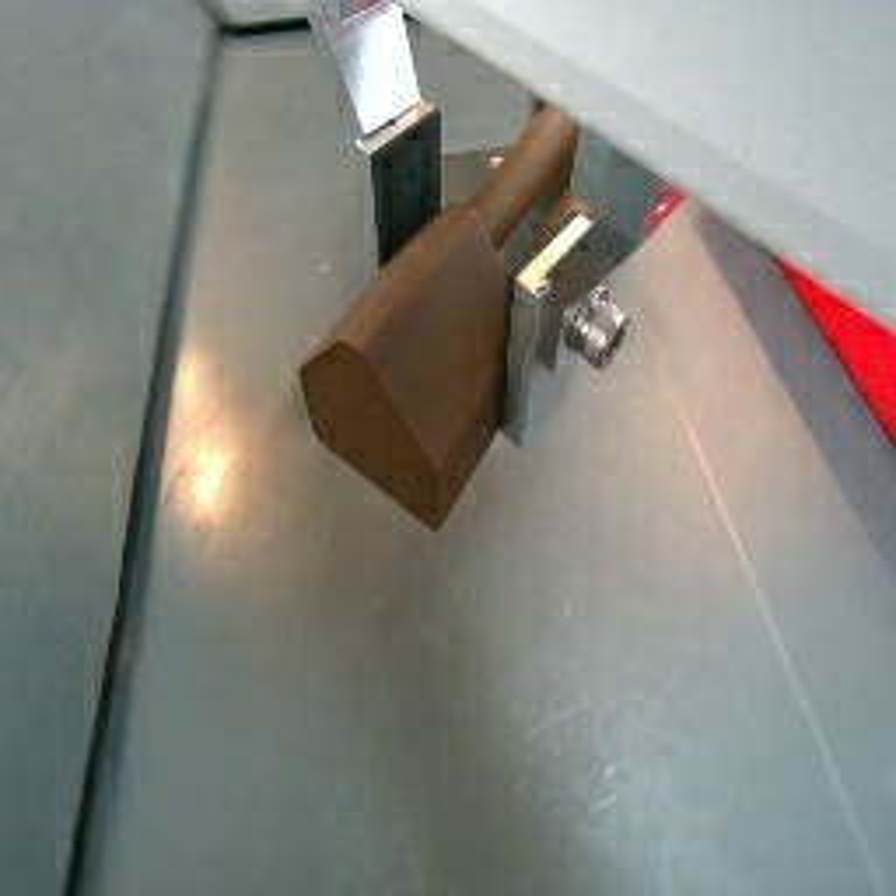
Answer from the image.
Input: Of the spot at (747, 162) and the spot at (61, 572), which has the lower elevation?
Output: the spot at (61, 572)
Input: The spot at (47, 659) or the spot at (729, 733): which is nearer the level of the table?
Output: the spot at (729, 733)
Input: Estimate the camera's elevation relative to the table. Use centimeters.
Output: approx. 19.9 centimetres
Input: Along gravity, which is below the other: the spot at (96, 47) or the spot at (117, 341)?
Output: the spot at (117, 341)
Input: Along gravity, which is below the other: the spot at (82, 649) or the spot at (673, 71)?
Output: the spot at (82, 649)
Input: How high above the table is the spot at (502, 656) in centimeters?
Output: approx. 0.0 centimetres
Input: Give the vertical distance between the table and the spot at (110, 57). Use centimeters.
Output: approx. 4.7 centimetres
